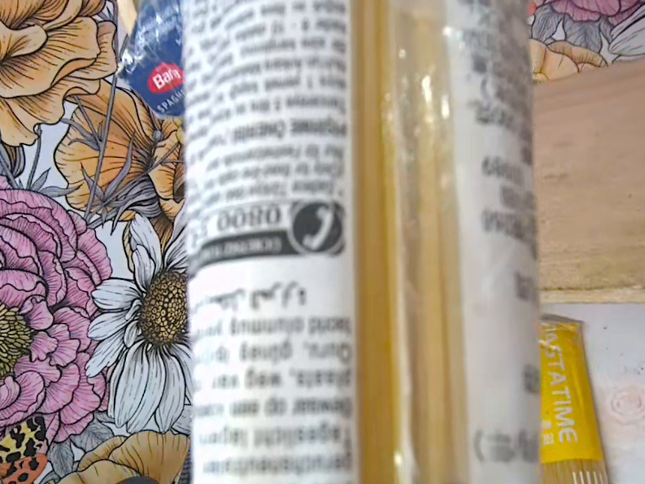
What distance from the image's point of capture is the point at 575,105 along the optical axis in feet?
1.397

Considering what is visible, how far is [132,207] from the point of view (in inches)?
31.27

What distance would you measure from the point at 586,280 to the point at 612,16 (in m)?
0.393

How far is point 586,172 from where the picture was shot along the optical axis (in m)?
0.381

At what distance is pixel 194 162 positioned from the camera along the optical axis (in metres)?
0.078

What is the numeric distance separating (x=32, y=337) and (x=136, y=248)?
6.66 inches

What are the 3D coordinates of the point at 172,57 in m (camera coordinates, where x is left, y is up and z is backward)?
(0.063, 0.072, -0.245)

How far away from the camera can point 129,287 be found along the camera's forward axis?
802 mm

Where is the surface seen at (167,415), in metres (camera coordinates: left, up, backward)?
(0.238, -0.256, -0.855)

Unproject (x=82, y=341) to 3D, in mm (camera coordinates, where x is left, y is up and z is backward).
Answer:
(325, -131, -769)

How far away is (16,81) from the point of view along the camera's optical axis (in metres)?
0.697

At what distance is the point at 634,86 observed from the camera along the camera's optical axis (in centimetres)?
40.1

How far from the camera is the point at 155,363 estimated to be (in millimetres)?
836

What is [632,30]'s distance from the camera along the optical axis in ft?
1.944
